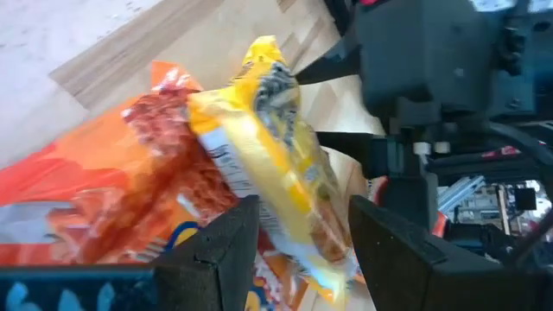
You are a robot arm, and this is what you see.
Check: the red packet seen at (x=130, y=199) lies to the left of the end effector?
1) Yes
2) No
1
